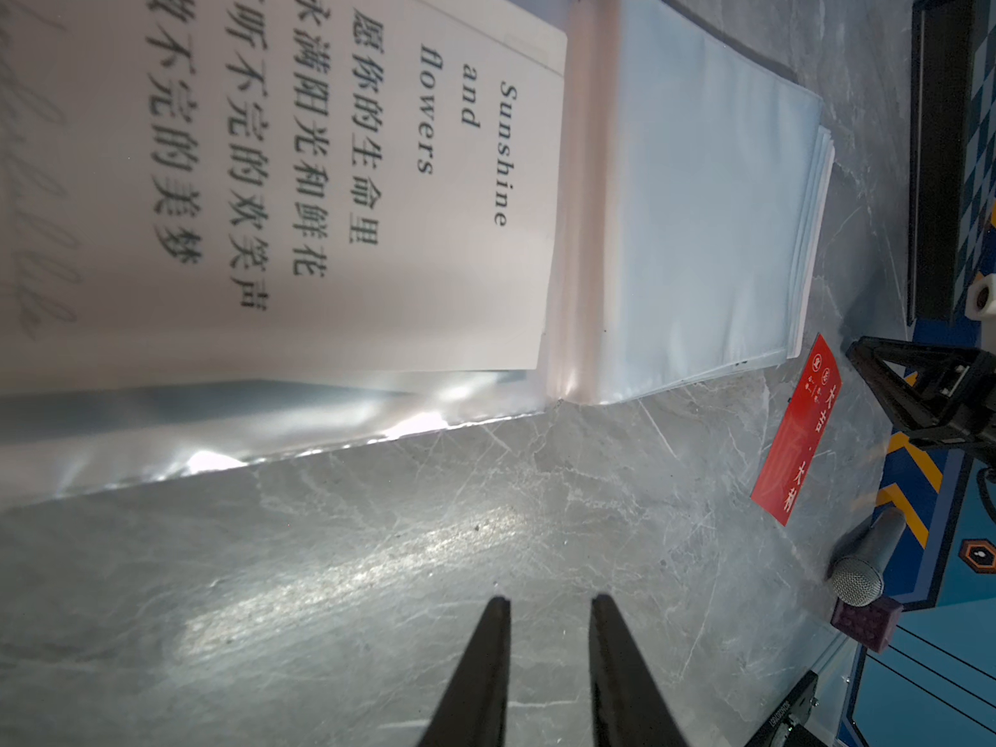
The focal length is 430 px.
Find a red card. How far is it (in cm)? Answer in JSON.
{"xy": [811, 405], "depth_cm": 38.0}
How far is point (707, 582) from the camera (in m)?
0.324
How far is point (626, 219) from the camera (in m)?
0.170
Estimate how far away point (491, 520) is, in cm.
18.6
